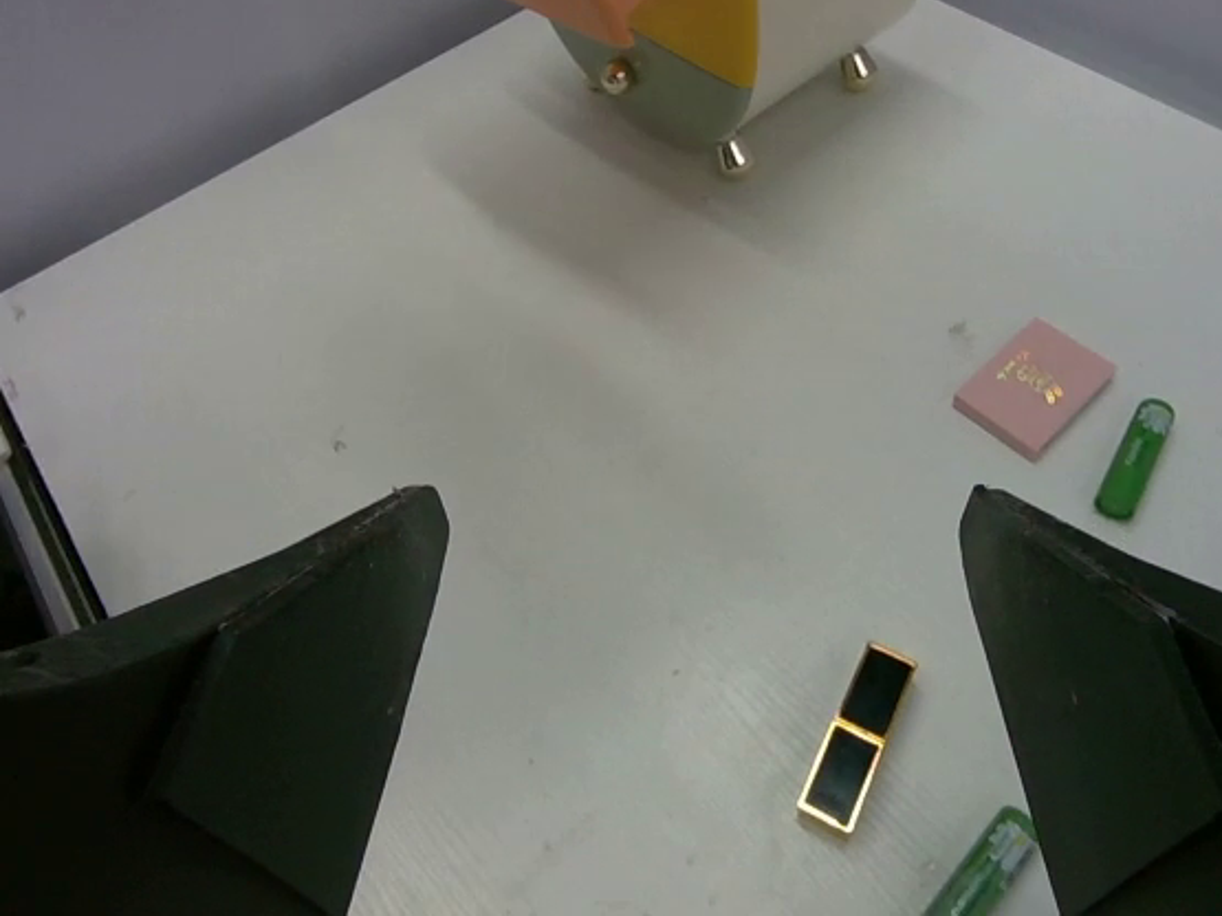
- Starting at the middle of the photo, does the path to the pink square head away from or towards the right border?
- towards
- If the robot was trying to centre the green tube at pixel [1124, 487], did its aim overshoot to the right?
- no
